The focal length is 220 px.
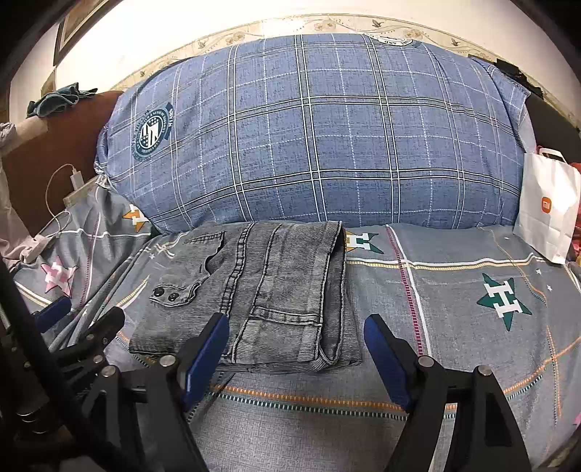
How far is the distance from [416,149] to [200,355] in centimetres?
45.9

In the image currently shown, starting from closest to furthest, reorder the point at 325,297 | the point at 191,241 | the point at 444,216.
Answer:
1. the point at 325,297
2. the point at 191,241
3. the point at 444,216

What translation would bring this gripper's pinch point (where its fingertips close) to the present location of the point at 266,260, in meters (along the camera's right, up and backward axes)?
(-0.029, 0.030, -0.103)

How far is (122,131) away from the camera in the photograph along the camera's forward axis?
0.417 meters

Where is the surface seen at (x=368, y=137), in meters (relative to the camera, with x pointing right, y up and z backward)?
(0.142, 0.222, -0.366)

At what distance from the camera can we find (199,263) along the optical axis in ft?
0.868

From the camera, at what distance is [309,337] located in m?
0.174

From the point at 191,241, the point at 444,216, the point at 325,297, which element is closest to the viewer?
the point at 325,297

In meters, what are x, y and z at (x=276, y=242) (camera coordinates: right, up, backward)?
(-0.018, 0.012, -0.234)

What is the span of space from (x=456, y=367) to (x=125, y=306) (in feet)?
1.500

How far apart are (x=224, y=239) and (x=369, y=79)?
41.3cm

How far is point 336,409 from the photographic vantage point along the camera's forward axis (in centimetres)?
15.5

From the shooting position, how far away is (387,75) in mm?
315

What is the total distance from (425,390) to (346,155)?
0.406m

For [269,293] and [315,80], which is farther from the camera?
[315,80]

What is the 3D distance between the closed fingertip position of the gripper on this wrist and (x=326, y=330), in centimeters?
7.2

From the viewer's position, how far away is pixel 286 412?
15.8 cm

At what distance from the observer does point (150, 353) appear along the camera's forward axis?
0.577 ft

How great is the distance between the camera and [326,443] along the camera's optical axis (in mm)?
131

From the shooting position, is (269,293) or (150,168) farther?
(150,168)

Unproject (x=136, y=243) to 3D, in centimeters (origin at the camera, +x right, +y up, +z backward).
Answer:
(-38.2, 2.7, -44.9)

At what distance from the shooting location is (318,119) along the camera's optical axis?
0.371 meters

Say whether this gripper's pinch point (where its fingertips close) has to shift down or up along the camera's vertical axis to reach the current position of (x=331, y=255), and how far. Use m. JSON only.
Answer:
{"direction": "up", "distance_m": 0.035}

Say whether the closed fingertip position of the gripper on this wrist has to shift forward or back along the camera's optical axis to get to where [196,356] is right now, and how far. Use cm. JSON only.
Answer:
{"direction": "back", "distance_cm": 5.4}

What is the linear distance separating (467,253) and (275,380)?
35.2cm

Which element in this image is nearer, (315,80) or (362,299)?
(362,299)

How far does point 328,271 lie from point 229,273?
0.107 metres
